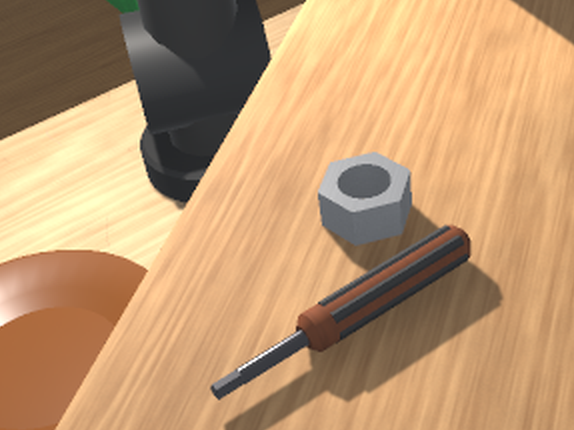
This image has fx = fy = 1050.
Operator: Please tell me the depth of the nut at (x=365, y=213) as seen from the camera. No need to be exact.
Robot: approximately 0.39 m
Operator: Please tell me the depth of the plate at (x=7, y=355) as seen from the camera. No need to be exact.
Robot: approximately 0.80 m
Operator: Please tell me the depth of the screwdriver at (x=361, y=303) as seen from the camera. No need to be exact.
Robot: approximately 0.35 m
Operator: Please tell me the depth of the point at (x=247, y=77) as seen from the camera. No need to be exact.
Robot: approximately 0.85 m
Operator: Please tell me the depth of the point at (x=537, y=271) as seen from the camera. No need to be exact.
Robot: approximately 0.38 m
